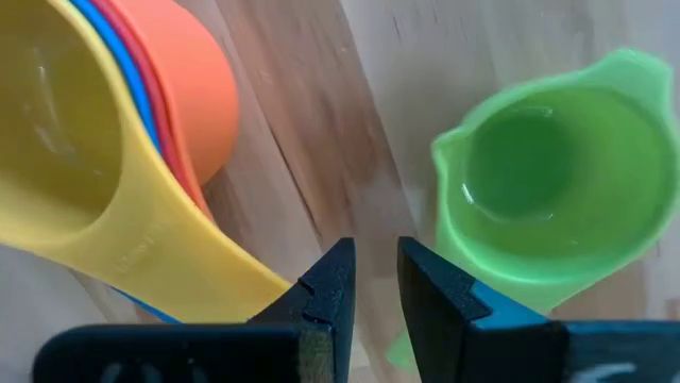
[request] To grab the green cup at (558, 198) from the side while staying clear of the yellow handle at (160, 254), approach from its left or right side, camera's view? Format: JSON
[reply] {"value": "right"}
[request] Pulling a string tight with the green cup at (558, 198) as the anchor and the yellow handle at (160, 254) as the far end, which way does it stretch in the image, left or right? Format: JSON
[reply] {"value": "left"}
